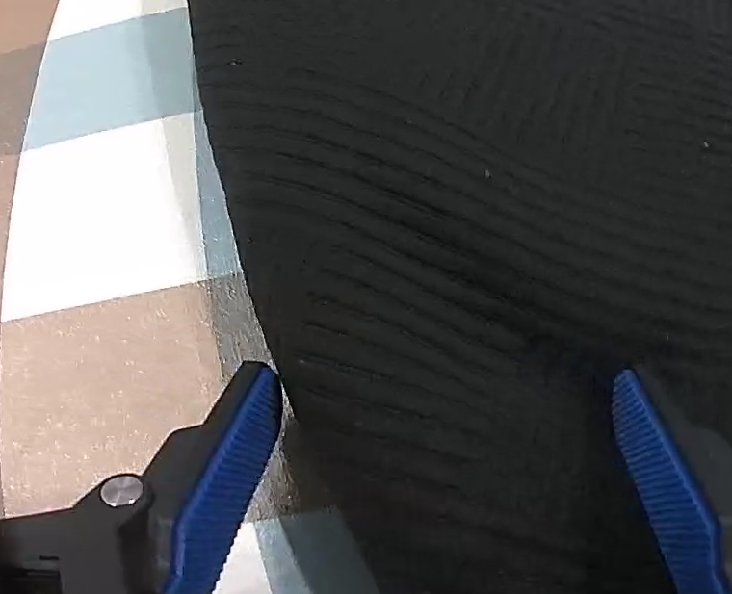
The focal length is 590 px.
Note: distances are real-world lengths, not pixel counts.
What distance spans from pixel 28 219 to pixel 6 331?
0.043 metres

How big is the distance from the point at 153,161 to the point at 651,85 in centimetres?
17.3

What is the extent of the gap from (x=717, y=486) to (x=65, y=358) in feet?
0.541

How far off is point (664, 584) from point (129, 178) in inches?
7.70

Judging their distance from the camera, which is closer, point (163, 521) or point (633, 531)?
point (163, 521)

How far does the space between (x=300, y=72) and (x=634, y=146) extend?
0.333ft

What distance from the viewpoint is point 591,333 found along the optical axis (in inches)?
5.34

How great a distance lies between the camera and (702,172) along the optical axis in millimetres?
157

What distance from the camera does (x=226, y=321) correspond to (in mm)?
168

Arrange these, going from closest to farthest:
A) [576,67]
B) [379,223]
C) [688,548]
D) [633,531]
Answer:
[688,548]
[633,531]
[379,223]
[576,67]

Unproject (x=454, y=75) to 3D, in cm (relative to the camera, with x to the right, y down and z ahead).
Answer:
(2.6, -6.6, 16.8)

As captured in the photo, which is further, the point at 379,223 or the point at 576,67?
the point at 576,67

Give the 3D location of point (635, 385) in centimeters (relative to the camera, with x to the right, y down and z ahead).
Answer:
(5.1, 1.8, 10.5)

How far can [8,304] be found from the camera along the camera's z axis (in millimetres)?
168

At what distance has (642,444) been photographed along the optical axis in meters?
0.098

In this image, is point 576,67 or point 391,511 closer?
point 391,511

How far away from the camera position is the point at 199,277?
0.174m

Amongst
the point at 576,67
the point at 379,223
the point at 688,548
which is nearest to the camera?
the point at 688,548

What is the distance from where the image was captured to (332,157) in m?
0.148

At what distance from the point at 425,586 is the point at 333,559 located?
1.44 inches

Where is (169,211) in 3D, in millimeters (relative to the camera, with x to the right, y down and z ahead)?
(-65, -26, 186)

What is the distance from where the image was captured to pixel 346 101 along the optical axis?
0.516 feet

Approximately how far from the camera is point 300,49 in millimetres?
167
